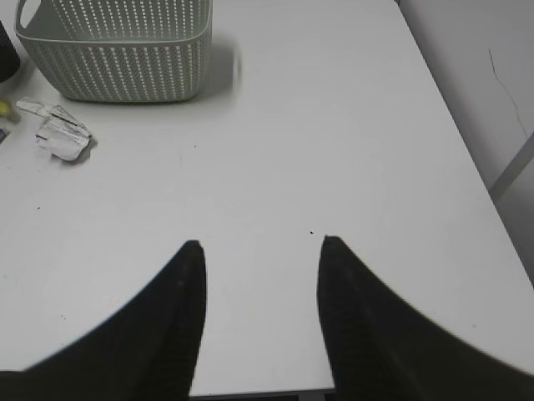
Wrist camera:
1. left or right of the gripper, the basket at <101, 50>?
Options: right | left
left
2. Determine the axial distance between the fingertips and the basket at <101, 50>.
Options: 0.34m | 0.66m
0.34m
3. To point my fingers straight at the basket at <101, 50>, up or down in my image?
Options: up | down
up
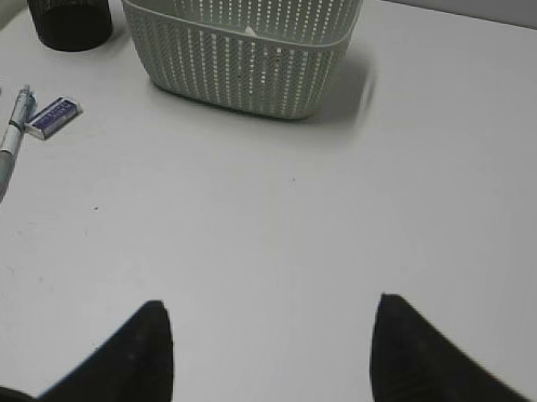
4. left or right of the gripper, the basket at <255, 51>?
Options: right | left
left
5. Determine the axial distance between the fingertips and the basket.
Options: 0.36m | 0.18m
0.36m
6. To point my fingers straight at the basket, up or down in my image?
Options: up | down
up
